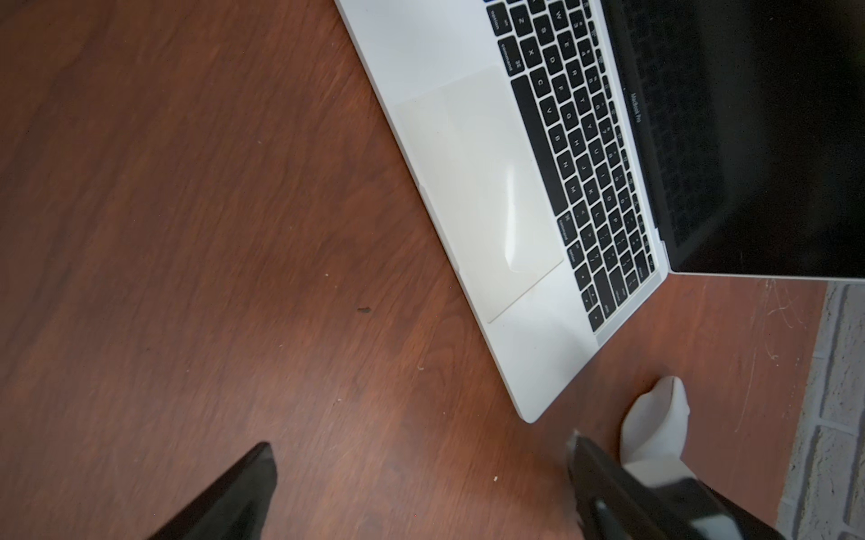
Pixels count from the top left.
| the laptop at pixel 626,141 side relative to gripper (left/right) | right |
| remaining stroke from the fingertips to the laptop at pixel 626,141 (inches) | 9 |
